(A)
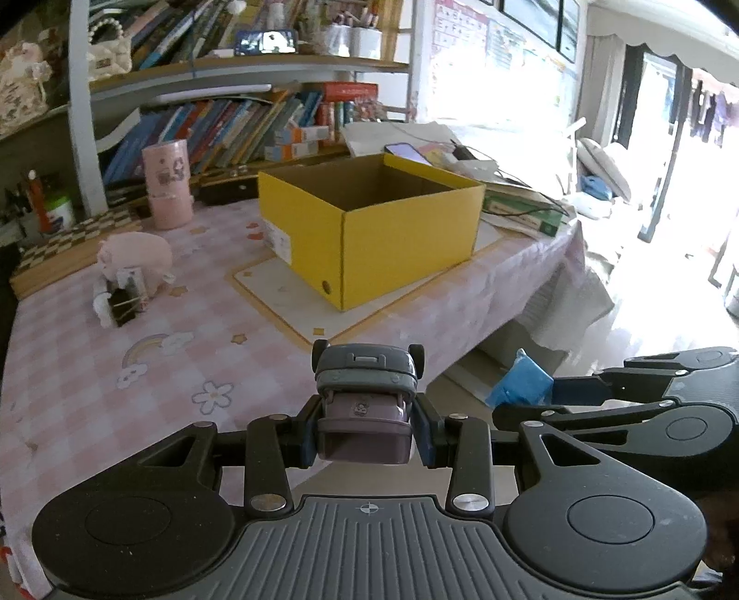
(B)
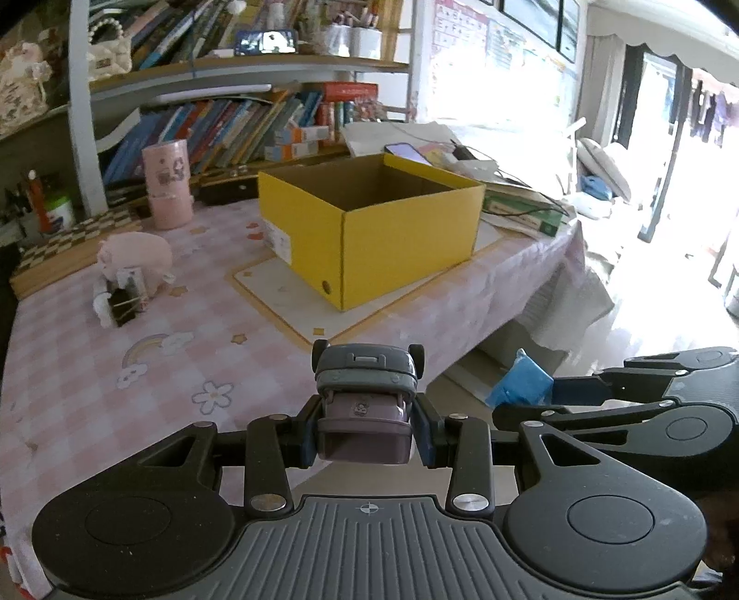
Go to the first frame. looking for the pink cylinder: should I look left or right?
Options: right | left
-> left
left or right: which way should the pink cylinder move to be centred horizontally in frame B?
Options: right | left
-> right
